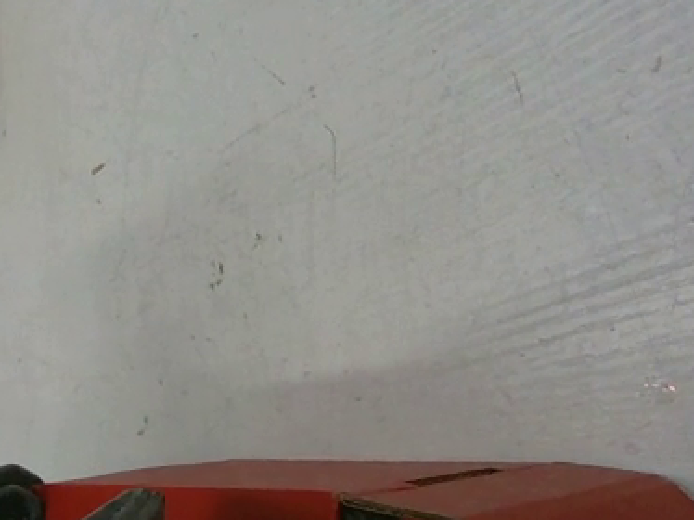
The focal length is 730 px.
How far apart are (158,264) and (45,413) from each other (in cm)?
12.3

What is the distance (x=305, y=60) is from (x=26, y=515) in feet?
0.573

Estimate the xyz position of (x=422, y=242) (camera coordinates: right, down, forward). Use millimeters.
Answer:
(22, -5, 223)

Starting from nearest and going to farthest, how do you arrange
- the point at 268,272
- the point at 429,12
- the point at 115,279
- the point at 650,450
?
the point at 650,450
the point at 429,12
the point at 268,272
the point at 115,279

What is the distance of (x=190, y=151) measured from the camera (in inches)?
11.87

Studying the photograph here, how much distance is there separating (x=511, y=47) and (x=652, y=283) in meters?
0.074

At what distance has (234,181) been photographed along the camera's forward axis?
0.282 m

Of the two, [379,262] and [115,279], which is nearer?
[379,262]

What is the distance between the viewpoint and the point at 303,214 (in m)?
0.256

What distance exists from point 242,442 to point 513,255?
125 mm

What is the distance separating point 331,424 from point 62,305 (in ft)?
0.627

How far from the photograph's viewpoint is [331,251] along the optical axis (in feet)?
0.807

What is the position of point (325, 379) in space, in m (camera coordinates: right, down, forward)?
(-0.008, 0.039, 0.244)

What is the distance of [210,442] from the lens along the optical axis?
27.9cm

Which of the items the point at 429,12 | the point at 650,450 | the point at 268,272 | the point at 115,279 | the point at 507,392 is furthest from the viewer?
the point at 115,279

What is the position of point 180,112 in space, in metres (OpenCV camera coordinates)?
(-0.072, -0.064, 0.309)

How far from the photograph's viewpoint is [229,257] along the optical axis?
280mm

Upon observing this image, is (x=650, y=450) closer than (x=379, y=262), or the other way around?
(x=650, y=450)

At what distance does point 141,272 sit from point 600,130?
0.673ft

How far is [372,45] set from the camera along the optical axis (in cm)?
24.1

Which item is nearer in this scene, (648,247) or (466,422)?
(648,247)

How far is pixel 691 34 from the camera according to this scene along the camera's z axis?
17.8 centimetres

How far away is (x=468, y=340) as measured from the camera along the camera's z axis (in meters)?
0.210
